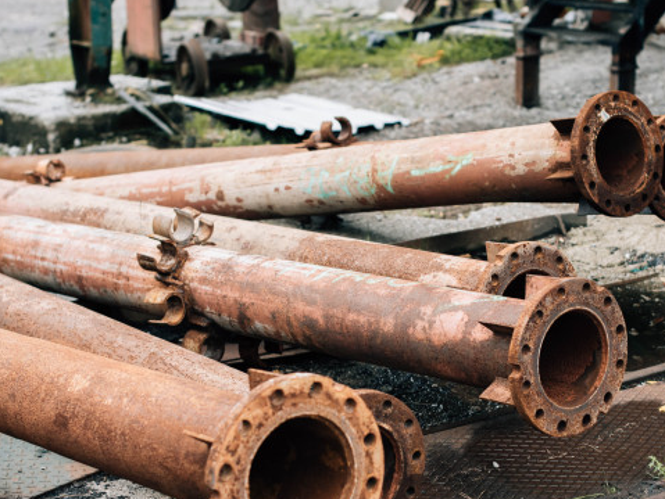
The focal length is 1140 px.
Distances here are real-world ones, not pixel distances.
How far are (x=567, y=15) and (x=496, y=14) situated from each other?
78 centimetres

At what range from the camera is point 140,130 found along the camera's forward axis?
26.9 feet

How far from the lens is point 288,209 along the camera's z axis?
496cm

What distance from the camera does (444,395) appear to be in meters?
4.35

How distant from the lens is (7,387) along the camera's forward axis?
3103 mm

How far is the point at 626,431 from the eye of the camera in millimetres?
3935

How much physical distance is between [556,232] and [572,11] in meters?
6.91

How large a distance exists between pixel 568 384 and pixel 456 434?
831mm

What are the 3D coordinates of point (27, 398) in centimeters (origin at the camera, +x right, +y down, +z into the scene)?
(-80, 39, 304)

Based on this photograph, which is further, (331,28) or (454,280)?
(331,28)

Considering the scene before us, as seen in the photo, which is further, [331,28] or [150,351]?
[331,28]

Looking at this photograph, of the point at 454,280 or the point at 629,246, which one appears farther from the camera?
the point at 629,246

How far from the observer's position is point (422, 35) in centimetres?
1194

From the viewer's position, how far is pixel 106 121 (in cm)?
797

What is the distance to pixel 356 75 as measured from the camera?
410 inches

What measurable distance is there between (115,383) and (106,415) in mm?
92

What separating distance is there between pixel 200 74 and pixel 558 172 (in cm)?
597

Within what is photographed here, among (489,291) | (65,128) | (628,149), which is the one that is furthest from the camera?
(65,128)

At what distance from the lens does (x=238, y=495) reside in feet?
8.03

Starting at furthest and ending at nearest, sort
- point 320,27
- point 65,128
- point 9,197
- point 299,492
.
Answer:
point 320,27 > point 65,128 > point 9,197 > point 299,492

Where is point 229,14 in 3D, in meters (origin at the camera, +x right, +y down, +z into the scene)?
(-1.23, -2.84, 14.04)

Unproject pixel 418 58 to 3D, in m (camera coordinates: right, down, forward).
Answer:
(0.82, -1.80, 10.82)

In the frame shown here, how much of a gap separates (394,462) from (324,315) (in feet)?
2.14
